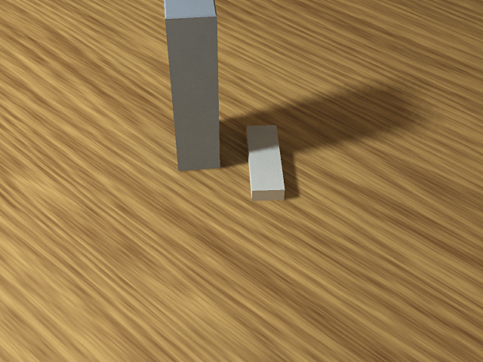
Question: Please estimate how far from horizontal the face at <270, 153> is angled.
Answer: 0°

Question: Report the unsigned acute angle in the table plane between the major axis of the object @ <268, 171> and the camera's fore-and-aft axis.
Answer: 4°

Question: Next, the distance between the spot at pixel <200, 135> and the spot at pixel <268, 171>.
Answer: 2 inches

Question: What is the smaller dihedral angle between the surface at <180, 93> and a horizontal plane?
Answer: 90°

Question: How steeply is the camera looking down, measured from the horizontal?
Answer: 47°

